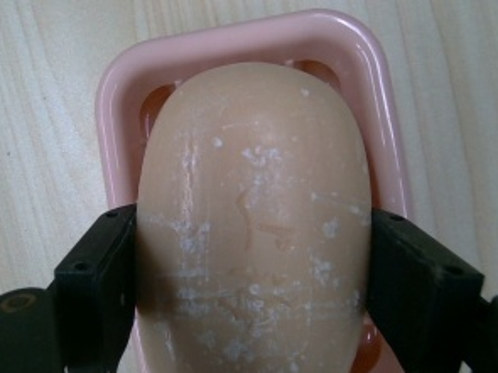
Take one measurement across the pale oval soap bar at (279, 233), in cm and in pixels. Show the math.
Real size ≈ 4.9 cm
Opposite edges: (137, 233), (368, 233)
Size in pixels = 368 - 137 = 231 px
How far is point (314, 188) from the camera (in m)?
0.071
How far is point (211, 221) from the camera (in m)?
0.071
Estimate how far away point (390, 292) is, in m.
0.076
